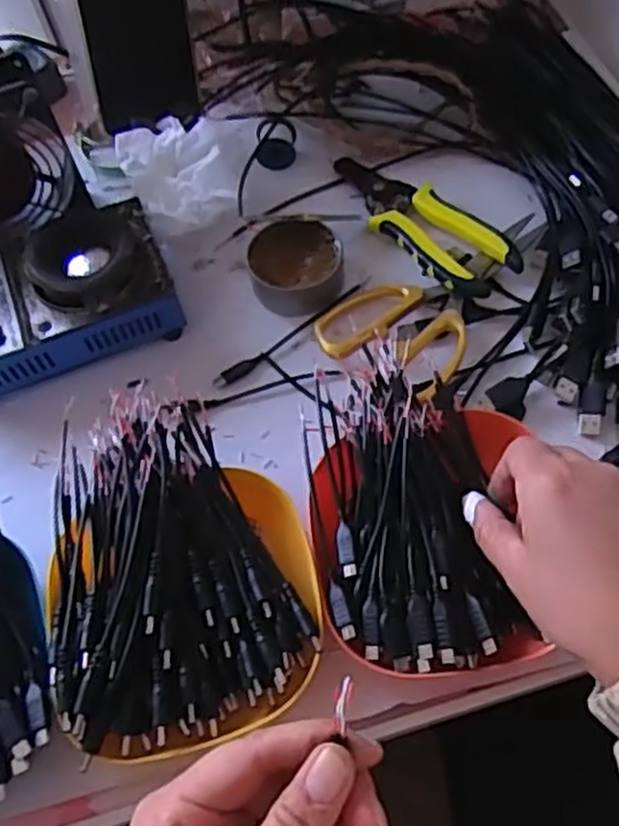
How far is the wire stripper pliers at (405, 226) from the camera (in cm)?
53.6
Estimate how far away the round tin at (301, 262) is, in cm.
52.0
